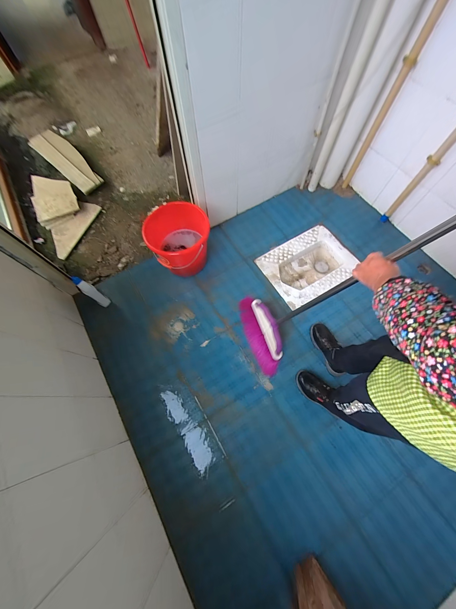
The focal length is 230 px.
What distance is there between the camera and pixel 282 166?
1299 mm

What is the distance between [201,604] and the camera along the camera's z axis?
76.0 cm

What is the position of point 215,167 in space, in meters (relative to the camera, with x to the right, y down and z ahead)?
(-0.065, -0.698, 1.147)

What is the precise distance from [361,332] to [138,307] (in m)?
1.126

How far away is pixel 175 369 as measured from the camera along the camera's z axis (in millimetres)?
1051

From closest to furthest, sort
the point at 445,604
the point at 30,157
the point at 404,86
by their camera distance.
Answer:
1. the point at 445,604
2. the point at 404,86
3. the point at 30,157

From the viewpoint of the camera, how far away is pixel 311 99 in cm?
104.9

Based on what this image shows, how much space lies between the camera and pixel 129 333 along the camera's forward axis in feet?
3.689

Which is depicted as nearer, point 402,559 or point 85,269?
point 402,559

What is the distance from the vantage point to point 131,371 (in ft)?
3.460

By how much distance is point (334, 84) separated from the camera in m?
1.007

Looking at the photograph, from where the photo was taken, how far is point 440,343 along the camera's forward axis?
0.787ft

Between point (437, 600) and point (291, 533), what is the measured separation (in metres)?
0.475

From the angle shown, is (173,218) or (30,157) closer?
(173,218)

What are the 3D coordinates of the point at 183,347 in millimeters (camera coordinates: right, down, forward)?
(-214, 207, 1084)

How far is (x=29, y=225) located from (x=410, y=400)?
1952mm

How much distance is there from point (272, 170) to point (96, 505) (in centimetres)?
161.9

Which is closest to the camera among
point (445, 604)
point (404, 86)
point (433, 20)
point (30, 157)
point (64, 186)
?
point (445, 604)

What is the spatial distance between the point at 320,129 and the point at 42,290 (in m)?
1.576

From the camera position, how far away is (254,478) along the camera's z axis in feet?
2.923

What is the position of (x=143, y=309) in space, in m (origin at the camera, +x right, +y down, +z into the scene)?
(-0.440, 0.024, 1.166)

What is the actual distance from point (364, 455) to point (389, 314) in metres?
0.837
